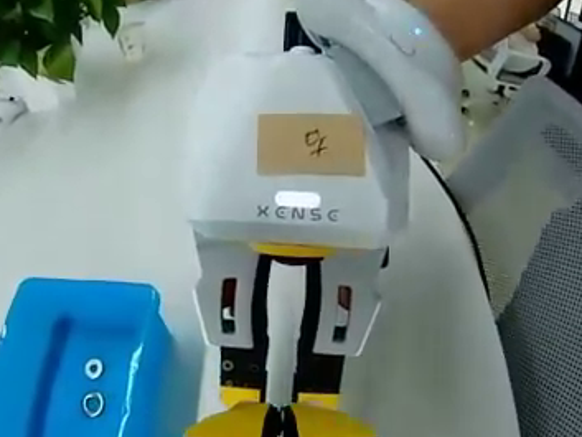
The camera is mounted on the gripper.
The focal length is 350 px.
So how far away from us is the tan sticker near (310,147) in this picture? 8.4 cm
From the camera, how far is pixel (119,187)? 35.4 cm
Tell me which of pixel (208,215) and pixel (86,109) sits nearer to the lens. Pixel (208,215)
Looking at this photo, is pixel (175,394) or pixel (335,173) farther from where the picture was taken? Pixel (175,394)
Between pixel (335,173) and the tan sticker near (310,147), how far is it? 0.9 cm
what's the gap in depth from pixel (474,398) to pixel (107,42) 62.2 cm
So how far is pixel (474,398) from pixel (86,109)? 64.9 cm
